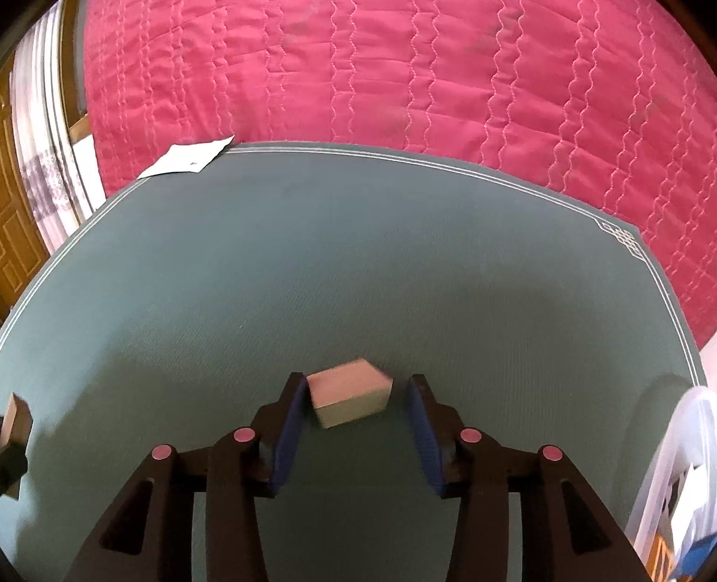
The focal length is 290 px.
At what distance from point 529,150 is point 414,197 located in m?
0.195

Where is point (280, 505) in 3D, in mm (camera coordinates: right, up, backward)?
(-32, -86, -88)

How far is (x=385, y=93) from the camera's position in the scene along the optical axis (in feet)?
0.977

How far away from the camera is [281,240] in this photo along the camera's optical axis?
0.669 feet

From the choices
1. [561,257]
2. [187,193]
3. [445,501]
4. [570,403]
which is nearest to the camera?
[445,501]

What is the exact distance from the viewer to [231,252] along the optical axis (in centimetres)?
19.6

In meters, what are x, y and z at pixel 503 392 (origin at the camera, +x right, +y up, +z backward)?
(0.074, -0.051, -0.125)

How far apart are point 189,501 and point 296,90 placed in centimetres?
42.8

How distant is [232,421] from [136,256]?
187 mm

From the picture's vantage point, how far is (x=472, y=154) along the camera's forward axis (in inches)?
12.53

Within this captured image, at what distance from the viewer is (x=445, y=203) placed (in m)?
0.247

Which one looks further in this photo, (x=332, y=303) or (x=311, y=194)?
(x=311, y=194)

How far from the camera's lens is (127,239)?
217 mm

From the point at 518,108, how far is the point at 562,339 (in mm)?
286

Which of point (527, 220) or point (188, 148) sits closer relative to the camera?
point (527, 220)

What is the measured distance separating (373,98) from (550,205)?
9.92 inches

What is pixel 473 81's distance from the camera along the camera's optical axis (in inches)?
10.02

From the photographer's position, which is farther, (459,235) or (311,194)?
(311,194)

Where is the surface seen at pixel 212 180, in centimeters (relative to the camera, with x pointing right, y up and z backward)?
(-17.1, 13.2, -28.7)

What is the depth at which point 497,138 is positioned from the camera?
0.293 metres

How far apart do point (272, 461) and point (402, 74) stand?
1.265 ft

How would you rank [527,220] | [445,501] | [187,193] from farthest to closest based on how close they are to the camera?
[187,193] > [527,220] > [445,501]

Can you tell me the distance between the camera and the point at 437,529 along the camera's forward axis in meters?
0.082
